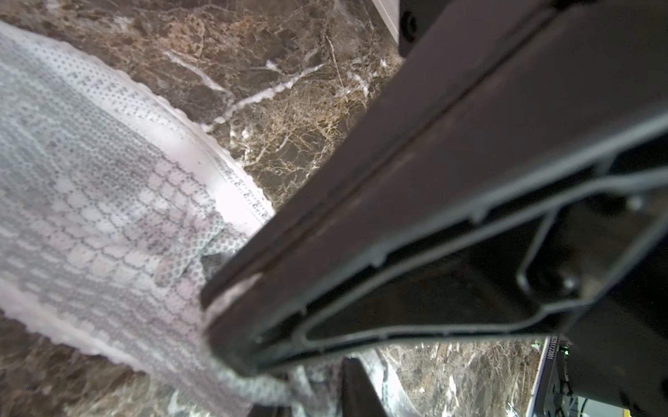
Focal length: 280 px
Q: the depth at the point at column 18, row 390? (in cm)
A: 9.4 centimeters.
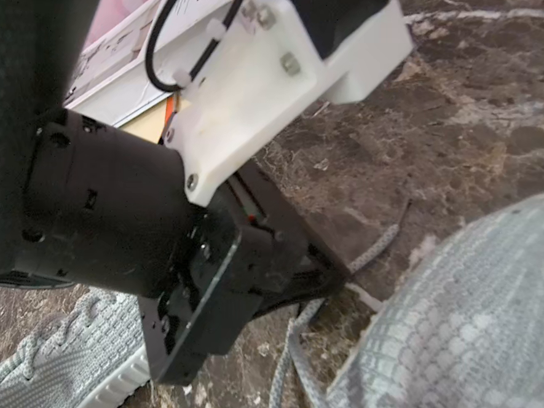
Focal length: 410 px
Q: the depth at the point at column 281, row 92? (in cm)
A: 13.1 centimeters.
